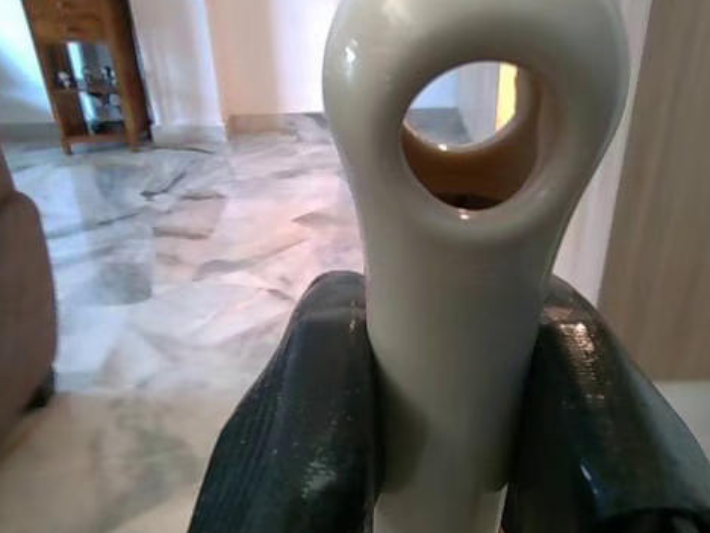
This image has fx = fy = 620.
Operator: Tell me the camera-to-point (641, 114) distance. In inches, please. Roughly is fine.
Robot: 37 in
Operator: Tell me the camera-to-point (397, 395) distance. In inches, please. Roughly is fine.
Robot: 3 in
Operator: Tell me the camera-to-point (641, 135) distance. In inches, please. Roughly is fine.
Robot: 38 in
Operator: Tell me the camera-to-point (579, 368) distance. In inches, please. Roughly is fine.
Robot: 3 in
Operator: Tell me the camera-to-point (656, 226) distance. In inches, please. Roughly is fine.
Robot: 41 in
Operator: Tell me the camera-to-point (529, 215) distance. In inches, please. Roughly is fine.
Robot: 2 in
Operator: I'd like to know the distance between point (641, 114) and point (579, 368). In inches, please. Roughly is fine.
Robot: 40 in
